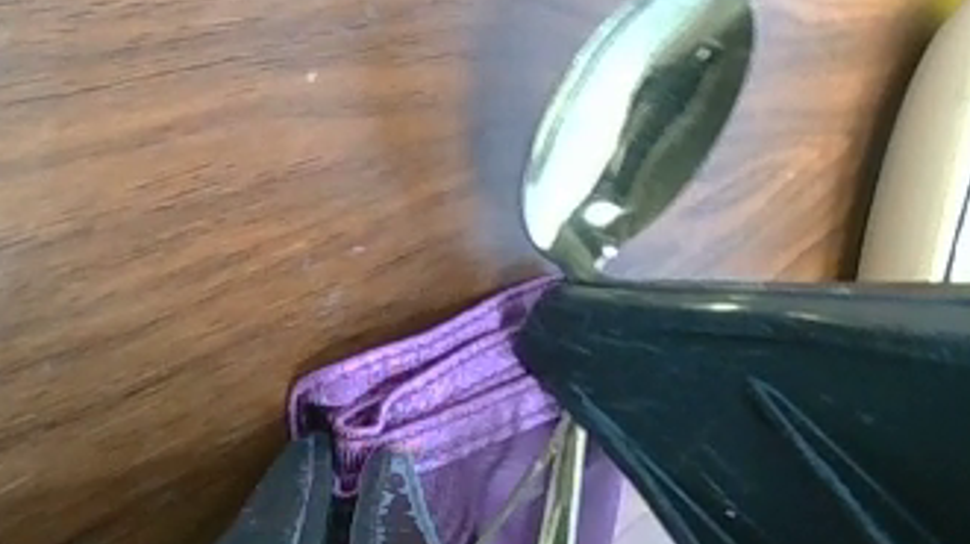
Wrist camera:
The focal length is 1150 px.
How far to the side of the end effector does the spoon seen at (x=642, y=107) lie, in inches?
For the spoon seen at (x=642, y=107): 1.6 in right.

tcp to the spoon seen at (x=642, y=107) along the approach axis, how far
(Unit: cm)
About 3.9 cm, forward only.

